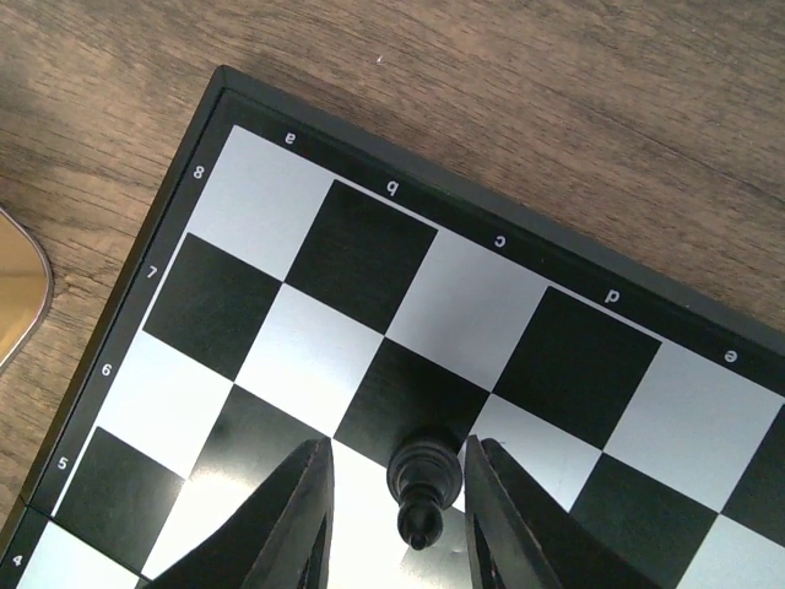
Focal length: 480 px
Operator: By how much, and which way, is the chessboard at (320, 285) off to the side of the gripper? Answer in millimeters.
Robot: Left: 21 millimeters
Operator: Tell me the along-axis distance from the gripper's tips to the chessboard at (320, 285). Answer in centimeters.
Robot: About 4.7 centimeters
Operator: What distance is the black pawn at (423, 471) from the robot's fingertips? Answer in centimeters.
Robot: About 2.3 centimeters
